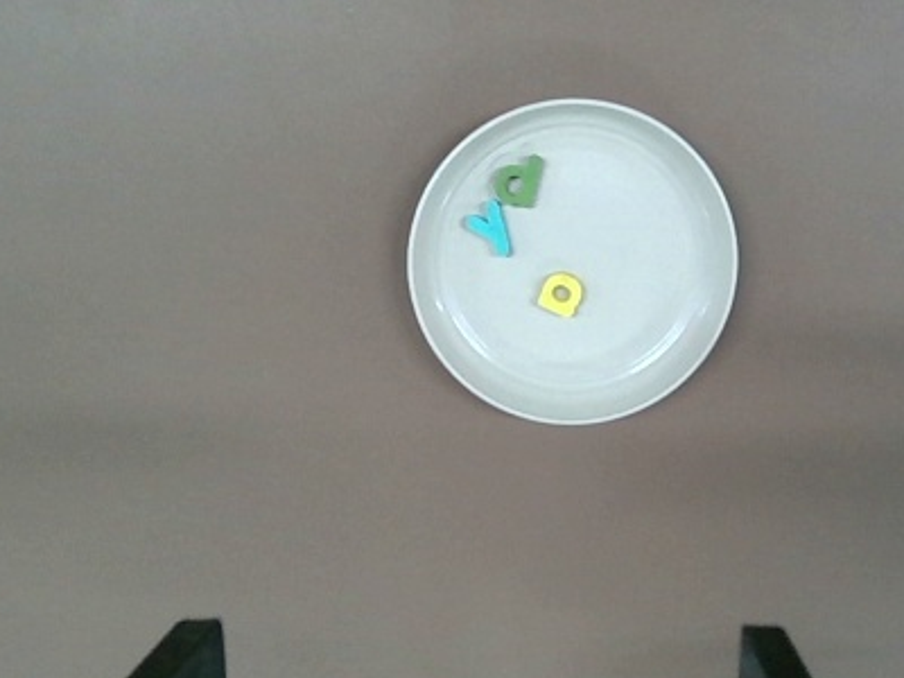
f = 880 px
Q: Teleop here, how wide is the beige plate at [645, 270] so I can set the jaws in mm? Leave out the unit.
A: 199
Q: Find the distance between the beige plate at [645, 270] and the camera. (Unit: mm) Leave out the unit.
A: 547
